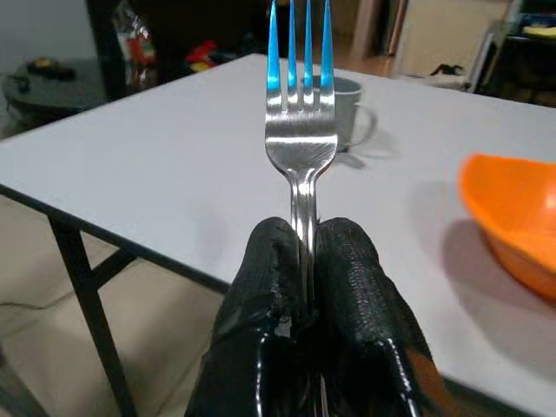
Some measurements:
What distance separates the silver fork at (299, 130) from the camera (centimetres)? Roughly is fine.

12 cm.

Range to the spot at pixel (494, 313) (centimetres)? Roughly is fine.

25 cm.

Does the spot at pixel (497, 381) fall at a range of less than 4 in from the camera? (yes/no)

No.

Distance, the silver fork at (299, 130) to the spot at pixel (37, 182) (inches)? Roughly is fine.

13 in.

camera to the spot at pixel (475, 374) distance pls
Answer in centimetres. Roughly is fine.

22 cm.

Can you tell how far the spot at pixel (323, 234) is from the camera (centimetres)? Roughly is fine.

9 cm.

